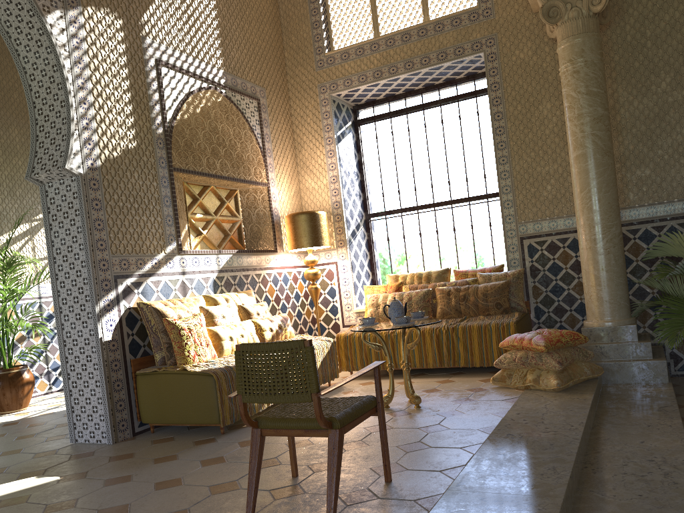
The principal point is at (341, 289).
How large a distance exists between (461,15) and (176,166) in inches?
208

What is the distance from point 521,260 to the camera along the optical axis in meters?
9.46

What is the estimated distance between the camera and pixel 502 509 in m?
3.78

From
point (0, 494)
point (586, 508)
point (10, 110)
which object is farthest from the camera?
point (10, 110)

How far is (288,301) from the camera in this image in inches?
412

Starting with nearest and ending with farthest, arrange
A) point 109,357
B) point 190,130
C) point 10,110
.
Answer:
point 109,357, point 190,130, point 10,110

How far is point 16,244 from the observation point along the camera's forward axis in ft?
37.5

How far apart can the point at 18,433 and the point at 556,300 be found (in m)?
8.07

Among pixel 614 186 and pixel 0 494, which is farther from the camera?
pixel 614 186

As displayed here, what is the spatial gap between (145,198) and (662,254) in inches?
266

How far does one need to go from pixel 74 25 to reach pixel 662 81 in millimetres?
7850

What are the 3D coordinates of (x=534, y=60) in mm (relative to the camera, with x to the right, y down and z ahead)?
(2986, -3562, 9197)

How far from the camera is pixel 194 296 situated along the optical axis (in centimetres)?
828

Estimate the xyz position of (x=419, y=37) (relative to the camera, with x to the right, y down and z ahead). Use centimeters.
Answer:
(130, -426, 998)

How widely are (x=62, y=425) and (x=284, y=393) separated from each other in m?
5.73

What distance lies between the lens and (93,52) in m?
7.08

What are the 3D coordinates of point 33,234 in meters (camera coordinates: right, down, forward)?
(-6.14, -1.10, 11.76)

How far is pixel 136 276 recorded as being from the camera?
735 cm

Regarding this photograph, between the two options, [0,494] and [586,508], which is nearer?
[586,508]

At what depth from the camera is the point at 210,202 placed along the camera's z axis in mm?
9270

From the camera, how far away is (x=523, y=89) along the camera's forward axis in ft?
30.5

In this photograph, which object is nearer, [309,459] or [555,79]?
[309,459]

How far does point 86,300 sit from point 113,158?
1.77m
